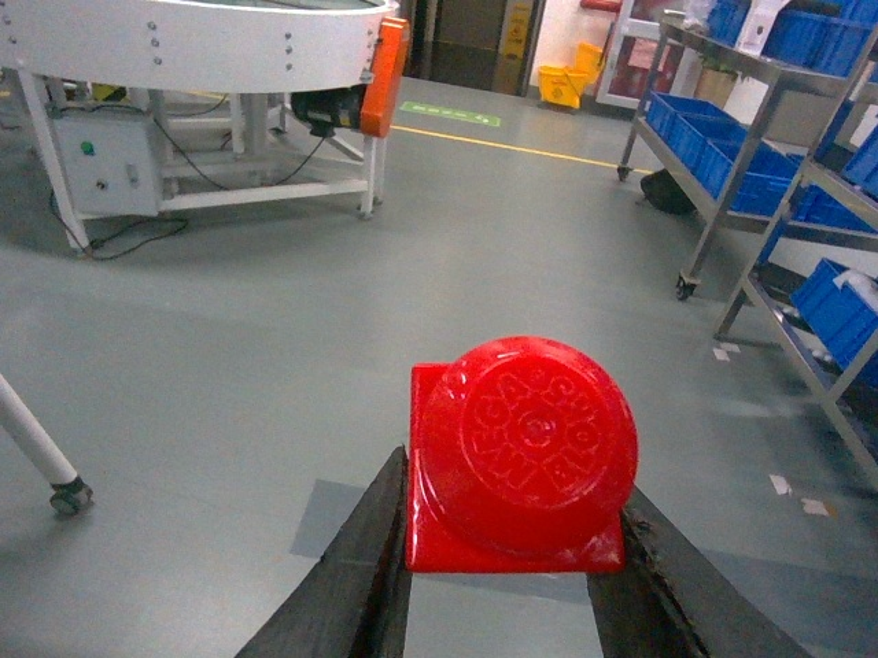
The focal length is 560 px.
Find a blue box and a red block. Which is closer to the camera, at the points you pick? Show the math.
Blue box: at (843, 321), depth ~ 155.5 cm
Red block: at (523, 469), depth ~ 7.0 cm
Depths: 7.0 < 155.5
Closer: red block
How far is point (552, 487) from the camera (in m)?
0.07
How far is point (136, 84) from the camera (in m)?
1.58
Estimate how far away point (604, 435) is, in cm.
7.3
